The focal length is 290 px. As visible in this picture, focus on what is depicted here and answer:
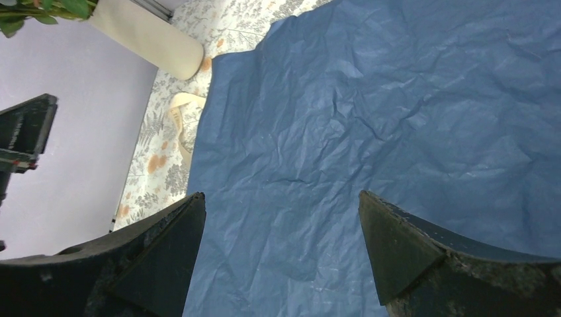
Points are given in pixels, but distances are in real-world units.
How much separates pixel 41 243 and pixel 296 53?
2.483 ft

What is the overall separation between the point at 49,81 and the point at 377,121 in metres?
0.78

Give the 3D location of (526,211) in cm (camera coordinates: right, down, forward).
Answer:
(20.8, 4.3, 24.1)

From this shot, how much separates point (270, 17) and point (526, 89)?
0.42 m

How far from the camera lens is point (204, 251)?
0.47 meters

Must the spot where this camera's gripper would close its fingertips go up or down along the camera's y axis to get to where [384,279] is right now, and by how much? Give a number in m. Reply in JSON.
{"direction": "down", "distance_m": 0.028}

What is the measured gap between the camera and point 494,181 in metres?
0.26

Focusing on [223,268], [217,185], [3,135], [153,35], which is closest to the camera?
[3,135]

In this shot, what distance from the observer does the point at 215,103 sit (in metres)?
0.54

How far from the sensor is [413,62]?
1.104 ft

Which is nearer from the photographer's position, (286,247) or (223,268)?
(286,247)

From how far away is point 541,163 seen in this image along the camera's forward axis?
0.24 metres

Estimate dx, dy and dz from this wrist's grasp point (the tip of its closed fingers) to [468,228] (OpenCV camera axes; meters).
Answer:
(0.171, 0.044, 0.112)

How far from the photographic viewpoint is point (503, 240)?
0.24m

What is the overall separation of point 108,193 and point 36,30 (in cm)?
43.3

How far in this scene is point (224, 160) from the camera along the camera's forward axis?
50.5 cm

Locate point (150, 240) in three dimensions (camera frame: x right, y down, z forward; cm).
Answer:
(-4.1, 2.4, 8.8)

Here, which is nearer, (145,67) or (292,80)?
(292,80)

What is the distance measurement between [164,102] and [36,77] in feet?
0.96

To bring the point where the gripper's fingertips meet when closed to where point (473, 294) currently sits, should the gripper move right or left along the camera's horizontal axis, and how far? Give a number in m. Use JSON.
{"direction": "right", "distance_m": 0.040}

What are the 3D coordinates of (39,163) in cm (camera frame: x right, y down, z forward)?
(-58.8, 0.4, 68.1)

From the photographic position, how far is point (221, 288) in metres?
0.43

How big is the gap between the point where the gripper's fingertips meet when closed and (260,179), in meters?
0.29

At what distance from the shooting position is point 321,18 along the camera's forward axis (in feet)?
1.32

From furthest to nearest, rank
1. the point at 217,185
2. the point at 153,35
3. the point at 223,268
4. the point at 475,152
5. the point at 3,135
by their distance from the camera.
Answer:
the point at 153,35, the point at 217,185, the point at 223,268, the point at 3,135, the point at 475,152

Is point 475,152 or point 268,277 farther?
point 268,277

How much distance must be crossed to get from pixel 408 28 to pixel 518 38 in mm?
115
